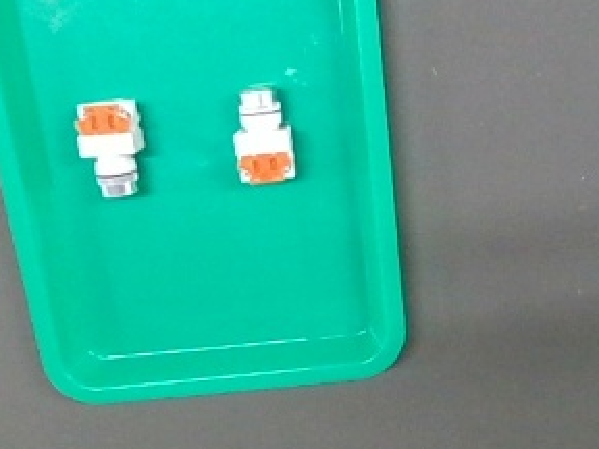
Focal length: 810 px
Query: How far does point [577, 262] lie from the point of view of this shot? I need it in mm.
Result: 581 millimeters
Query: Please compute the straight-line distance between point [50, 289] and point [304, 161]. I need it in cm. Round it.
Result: 20 centimeters
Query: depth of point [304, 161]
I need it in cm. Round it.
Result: 58 centimeters
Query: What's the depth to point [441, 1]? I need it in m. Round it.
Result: 0.54 meters
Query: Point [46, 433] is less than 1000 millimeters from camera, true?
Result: yes
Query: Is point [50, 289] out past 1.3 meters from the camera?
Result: no
